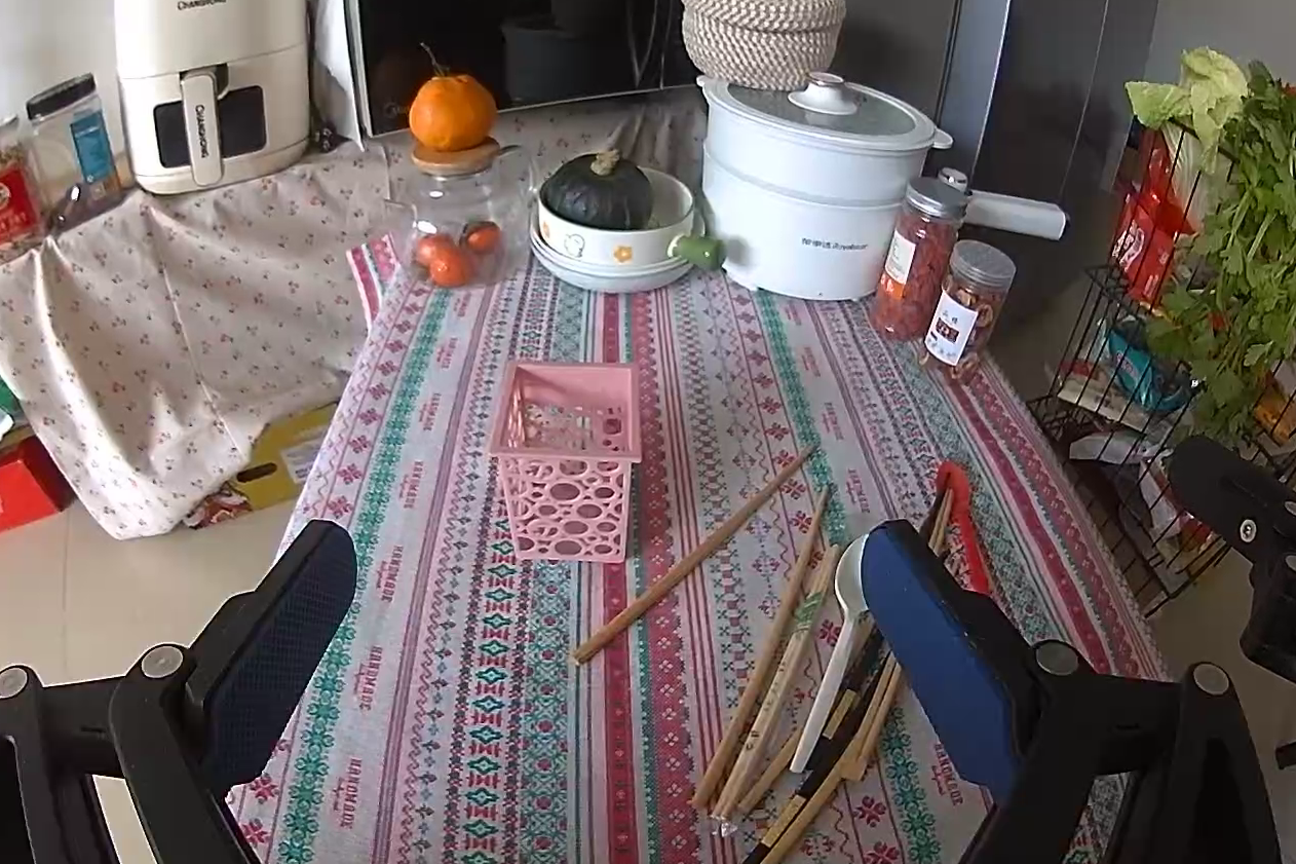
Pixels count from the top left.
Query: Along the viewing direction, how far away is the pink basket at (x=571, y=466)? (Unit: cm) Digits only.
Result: 32.8
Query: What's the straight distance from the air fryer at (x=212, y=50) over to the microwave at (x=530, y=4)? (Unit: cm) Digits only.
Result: 35.6
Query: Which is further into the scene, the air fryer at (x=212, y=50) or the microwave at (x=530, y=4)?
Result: microwave
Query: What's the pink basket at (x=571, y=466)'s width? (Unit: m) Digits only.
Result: 0.072
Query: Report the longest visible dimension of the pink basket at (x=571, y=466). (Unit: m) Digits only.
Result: 0.119
